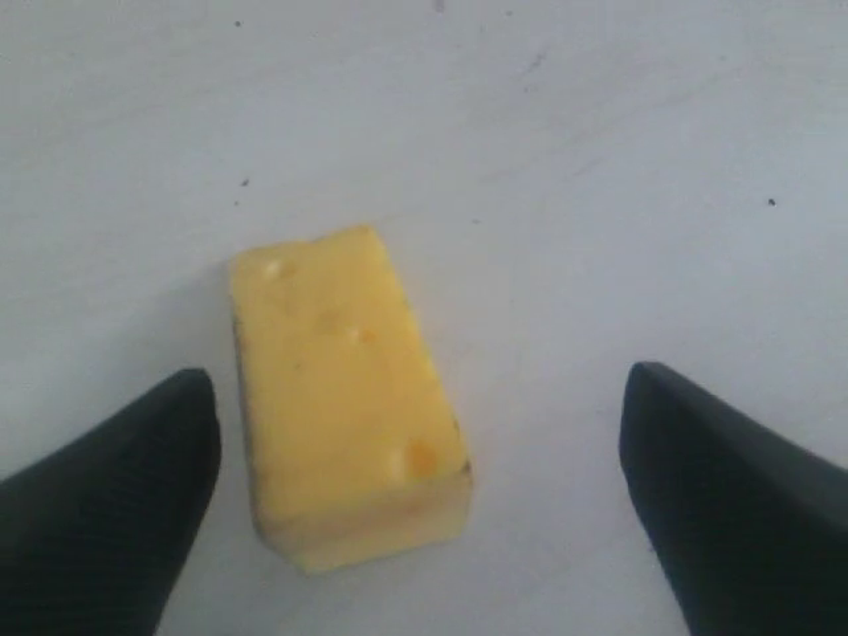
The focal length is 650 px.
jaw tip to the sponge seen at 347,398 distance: 2.5 centimetres.
